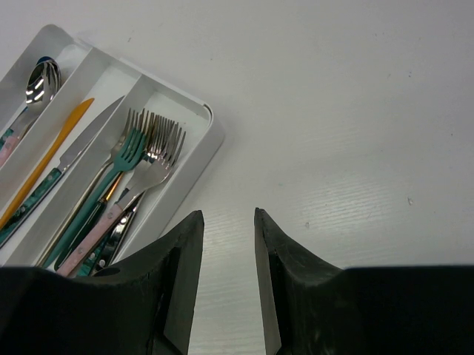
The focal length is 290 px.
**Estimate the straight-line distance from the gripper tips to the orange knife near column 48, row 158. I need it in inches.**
11 inches

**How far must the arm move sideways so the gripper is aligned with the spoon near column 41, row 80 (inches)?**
9 inches left

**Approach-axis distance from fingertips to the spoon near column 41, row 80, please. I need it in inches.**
9 inches

